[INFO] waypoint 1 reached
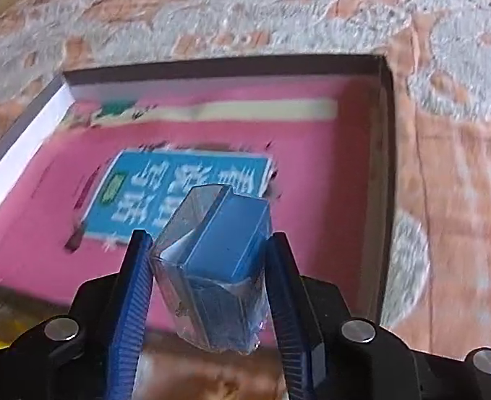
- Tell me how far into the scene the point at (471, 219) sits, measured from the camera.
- 23.5 cm
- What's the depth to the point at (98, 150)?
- 35.1 cm
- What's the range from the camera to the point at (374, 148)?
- 29.3 cm
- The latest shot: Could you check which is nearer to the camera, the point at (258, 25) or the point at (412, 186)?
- The point at (412, 186)
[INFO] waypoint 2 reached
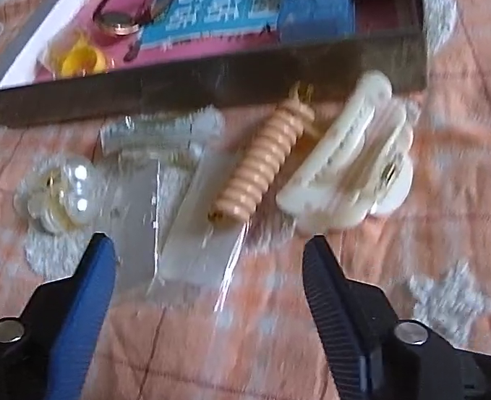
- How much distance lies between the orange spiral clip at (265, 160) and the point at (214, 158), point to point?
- 4.9 cm
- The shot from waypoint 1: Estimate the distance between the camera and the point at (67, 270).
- 27.4 cm
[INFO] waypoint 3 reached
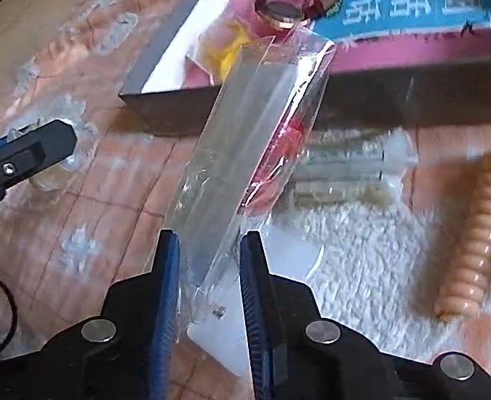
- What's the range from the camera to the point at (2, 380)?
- 6.6 cm
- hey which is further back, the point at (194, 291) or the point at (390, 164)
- The point at (390, 164)
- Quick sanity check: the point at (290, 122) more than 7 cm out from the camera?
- Yes
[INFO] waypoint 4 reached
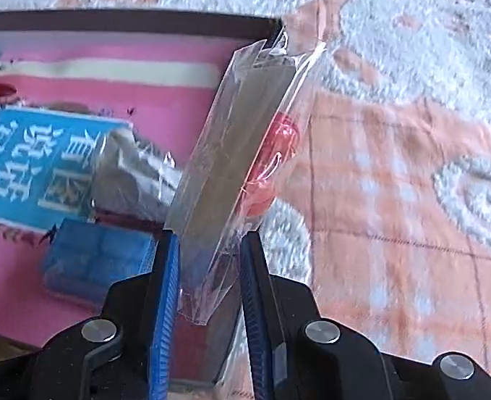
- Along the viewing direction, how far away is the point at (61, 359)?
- 6.7 cm
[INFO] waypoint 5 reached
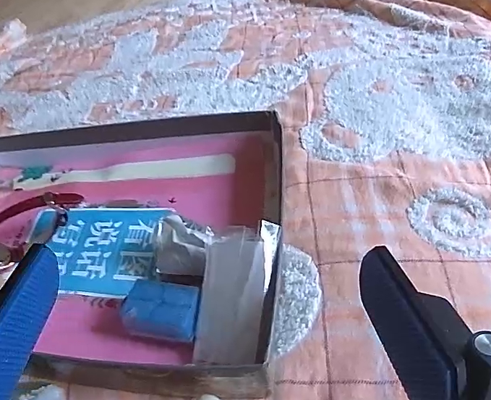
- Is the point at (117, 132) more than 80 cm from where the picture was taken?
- No
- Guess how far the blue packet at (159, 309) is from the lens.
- 24.2 cm
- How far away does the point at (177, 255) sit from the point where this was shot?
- 27.1 cm
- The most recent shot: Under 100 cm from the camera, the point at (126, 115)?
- Yes
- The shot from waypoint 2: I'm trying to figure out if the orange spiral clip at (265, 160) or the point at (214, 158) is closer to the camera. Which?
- The orange spiral clip at (265, 160)
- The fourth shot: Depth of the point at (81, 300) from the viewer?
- 16.8 cm
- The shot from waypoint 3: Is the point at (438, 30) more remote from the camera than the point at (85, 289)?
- No
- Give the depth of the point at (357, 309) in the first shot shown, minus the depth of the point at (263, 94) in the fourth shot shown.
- 8.2 cm
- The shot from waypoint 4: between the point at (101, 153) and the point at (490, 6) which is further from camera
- The point at (490, 6)
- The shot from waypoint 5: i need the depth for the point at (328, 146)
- 36.7 cm
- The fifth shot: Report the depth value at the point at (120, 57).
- 59.1 cm
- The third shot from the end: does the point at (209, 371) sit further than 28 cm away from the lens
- No
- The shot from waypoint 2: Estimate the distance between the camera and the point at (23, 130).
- 29.9 cm
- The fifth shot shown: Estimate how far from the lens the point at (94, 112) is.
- 47.8 cm
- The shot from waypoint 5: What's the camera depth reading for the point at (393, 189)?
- 31.2 cm
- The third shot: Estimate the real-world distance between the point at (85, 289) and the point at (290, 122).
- 18.4 cm
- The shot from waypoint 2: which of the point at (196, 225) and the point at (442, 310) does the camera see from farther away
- The point at (196, 225)
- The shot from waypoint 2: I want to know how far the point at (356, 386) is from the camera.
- 7.5 cm
